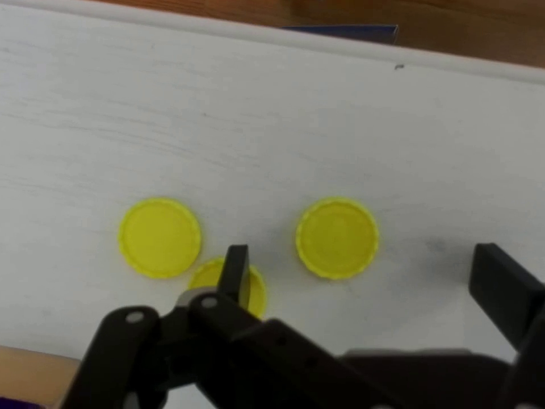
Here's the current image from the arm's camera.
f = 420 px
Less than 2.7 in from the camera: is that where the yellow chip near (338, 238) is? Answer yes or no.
no
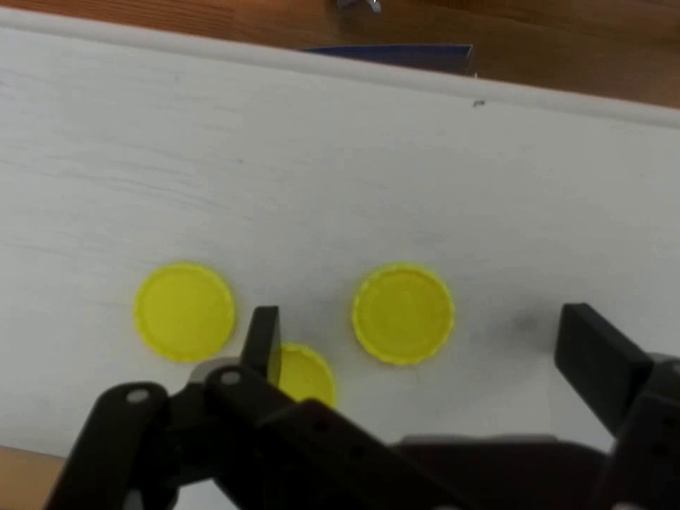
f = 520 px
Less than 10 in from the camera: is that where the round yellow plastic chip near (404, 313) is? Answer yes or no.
yes
